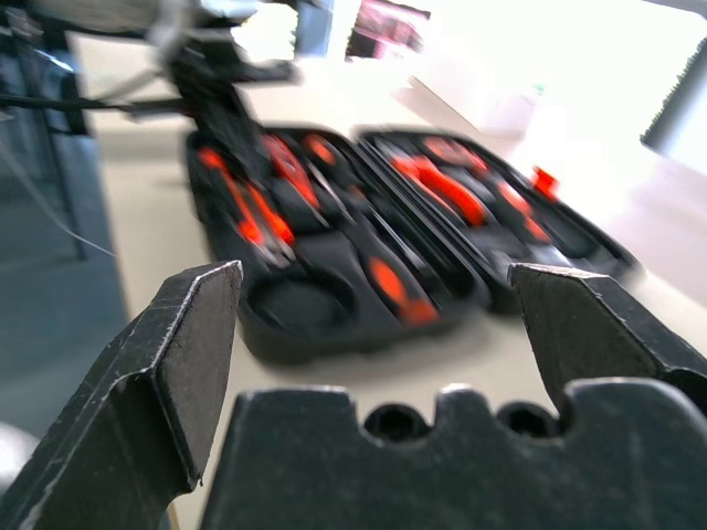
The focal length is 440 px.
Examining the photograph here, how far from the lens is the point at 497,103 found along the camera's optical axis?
557 millimetres

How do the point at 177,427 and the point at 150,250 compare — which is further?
the point at 150,250

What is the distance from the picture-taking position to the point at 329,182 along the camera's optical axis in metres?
0.329

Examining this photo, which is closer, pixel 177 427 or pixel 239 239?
pixel 177 427

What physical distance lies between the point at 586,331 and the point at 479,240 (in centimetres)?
22.9

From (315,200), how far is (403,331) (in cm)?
12.4

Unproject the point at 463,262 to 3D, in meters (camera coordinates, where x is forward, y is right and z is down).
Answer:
(0.263, 0.070, 0.000)

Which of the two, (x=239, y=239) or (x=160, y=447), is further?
(x=239, y=239)

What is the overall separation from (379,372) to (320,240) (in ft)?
0.319

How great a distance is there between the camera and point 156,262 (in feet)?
0.794

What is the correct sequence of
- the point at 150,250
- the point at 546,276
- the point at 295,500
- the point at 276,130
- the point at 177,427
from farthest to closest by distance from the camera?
the point at 276,130 > the point at 150,250 > the point at 546,276 > the point at 177,427 > the point at 295,500

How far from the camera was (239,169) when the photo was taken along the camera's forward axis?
301 mm

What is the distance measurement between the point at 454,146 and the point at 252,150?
0.685ft

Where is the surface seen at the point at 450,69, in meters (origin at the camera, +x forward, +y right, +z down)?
(0.619, 0.147, -0.276)

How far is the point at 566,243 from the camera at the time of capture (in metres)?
0.320

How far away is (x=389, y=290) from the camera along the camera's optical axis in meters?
0.239

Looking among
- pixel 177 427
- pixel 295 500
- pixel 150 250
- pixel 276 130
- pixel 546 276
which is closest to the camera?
pixel 295 500

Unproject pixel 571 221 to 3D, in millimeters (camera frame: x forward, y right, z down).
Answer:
(339, 176, -31)

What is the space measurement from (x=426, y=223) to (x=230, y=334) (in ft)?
0.701

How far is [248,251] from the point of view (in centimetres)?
24.8

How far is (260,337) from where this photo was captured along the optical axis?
0.659 feet

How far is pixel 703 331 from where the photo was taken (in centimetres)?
27.7

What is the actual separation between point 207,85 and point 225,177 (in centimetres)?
6.4
